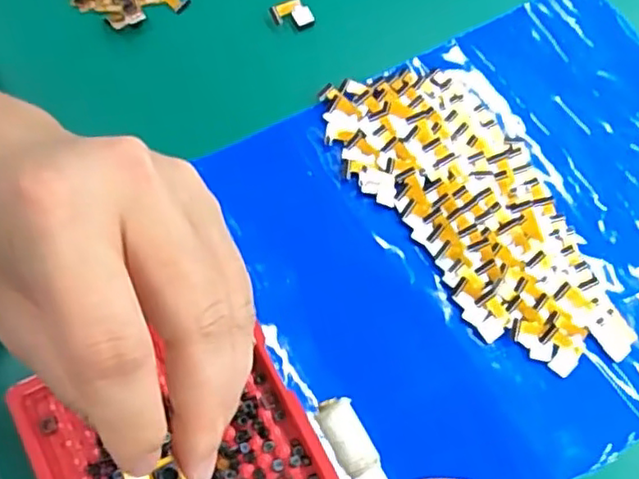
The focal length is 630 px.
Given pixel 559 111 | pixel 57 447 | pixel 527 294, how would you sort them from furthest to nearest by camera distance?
pixel 559 111
pixel 527 294
pixel 57 447

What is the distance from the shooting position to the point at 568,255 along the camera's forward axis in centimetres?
27.4

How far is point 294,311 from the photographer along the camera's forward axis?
26.7 centimetres

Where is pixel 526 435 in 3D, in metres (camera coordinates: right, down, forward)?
(0.083, 0.079, 0.249)

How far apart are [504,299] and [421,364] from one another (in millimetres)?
45

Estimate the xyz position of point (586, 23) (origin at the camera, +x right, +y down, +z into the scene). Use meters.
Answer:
(0.131, -0.104, 0.324)

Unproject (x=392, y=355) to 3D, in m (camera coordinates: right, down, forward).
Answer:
(0.031, 0.049, 0.262)

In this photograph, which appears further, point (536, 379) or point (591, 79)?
point (591, 79)

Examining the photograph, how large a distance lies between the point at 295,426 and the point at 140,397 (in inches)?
4.76

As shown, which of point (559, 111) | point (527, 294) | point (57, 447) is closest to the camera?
point (57, 447)

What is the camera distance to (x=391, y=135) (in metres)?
0.295

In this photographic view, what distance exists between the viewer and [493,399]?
25.5 centimetres

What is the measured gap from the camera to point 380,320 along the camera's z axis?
267 millimetres

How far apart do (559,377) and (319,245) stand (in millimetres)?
113

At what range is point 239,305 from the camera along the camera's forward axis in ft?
0.546

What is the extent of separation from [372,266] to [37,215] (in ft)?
0.526

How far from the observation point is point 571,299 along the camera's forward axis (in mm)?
266

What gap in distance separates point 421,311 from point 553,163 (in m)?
0.094

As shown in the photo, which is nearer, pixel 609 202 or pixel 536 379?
pixel 536 379

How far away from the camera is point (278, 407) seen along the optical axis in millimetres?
251

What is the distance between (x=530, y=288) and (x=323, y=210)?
0.309 ft

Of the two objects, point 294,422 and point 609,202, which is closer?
point 294,422

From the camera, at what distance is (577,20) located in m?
0.324
